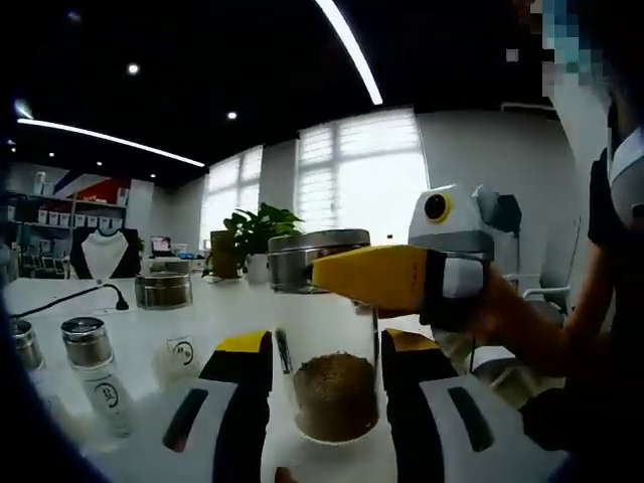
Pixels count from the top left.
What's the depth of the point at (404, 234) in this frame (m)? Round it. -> 2.3
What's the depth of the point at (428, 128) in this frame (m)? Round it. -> 2.1
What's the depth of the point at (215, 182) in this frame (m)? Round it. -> 3.7
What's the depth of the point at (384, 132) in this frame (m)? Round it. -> 2.4
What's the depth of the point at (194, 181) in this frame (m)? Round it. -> 4.0
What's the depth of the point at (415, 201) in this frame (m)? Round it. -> 2.2
